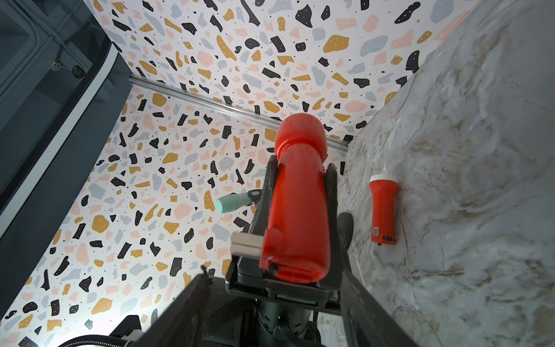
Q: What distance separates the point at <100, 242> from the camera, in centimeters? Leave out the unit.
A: 69
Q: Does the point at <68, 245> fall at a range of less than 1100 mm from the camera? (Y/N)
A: Y
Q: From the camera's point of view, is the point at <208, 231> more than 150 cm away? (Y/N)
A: N
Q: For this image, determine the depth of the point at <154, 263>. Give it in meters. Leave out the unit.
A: 0.68
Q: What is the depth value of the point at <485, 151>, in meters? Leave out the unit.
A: 0.23
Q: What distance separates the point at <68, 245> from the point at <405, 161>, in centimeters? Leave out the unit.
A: 106
